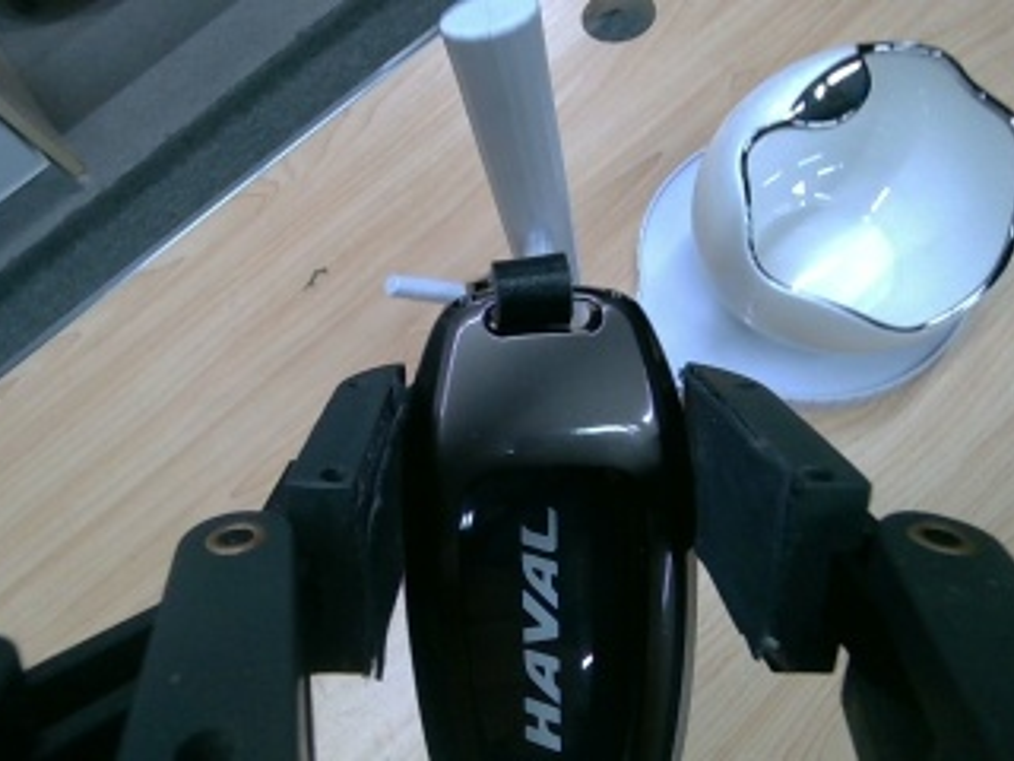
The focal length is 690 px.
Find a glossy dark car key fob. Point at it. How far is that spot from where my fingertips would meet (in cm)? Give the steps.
Where the fingertips would meet: at (534, 426), depth ≈ 11.4 cm
Glossy dark car key fob: at (546, 470), depth ≈ 9.1 cm
Ahead = object depth - fingertip depth = 9.1 - 11.4 = -2.3 cm
Right of the fingertips ≈ 0.0 cm
Down from the fingertips ≈ 0.4 cm
Straight-line distance = sqrt(ahead^2 + right^2 + down^2) = sqrt((-2.3)^2 + 0.0^2 + 0.4^2) = 2.3 cm
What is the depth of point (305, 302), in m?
0.432
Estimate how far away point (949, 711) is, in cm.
5.2
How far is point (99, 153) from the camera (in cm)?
138.2
